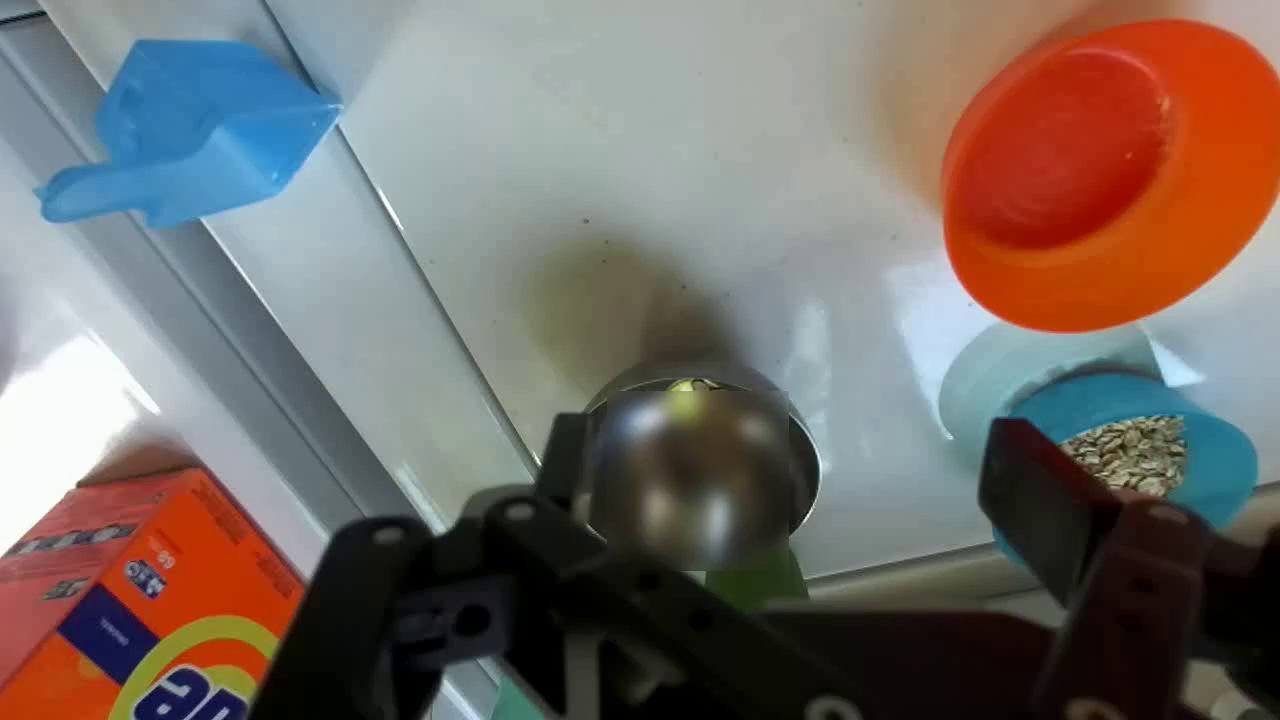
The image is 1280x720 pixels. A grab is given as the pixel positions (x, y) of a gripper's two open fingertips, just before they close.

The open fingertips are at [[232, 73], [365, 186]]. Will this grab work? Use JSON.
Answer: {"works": false, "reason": "slips"}

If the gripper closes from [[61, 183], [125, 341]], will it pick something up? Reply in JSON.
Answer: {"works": false, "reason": "misses"}

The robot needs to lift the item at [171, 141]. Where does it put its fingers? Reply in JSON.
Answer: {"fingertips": [[31, 101], [194, 237]]}

